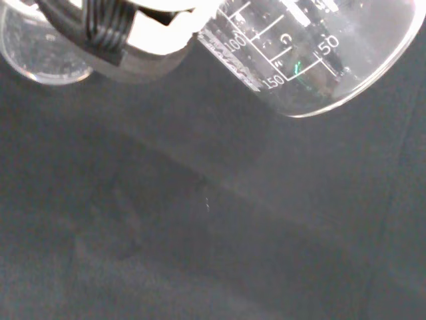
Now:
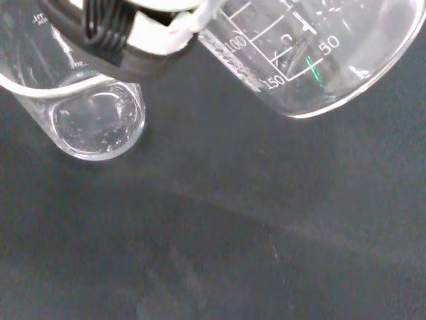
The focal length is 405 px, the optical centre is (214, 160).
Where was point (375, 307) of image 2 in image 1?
[276, 257]
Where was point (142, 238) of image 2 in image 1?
[87, 172]
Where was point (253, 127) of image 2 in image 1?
[207, 85]
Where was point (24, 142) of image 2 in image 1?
out of view
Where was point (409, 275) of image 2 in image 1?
[305, 235]
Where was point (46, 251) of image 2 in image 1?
out of view
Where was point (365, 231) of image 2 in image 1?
[280, 196]
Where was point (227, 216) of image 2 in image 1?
[171, 164]
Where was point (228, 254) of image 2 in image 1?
[167, 199]
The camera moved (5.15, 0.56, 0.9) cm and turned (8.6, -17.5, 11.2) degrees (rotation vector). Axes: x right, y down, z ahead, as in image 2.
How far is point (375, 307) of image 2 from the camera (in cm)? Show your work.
In image 1: (276, 257)
Lens distortion: small
Corrected for the turn = (276, 257) rotated by (-8.6, 17.5, -11.2) degrees = (448, 310)
Shift in x = 448 - 375 = 73 px
Pixels from centre = 448 - 214 = 234 px
Depth = (focal length * move right - pixels from centre * move ahead) / shift = (405 * 5.15 - 234 * 0.9) / 73 = (2085.75 - 210.6) / 73 = 1875.15 / 73 = 25.7 cm
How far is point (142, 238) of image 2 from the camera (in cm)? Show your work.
In image 1: (87, 172)
Lens distortion: small
Corrected for the turn = (87, 172) rotated by (-8.6, 17.5, -11.2) degrees = (223, 244)
Shift in x = 223 - 142 = 81 px
Pixels from centre = 223 - 214 = 9 px
Depth = (focal length * move right - pixels from centre * move ahead) / shift = (405 * 5.15 - 9 * 0.9) / 81 = (2085.75 - 8.1) / 81 = 2077.65 / 81 = 25.7 cm
